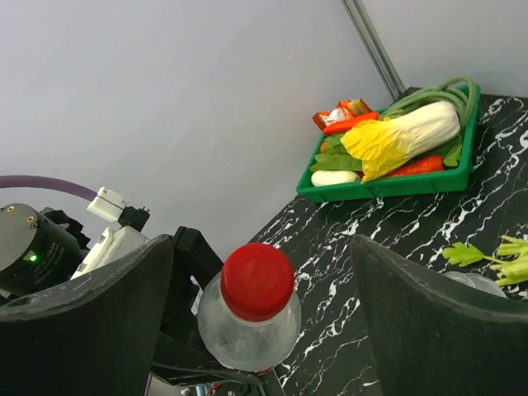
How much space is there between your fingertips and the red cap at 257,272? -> Close to 17 mm.
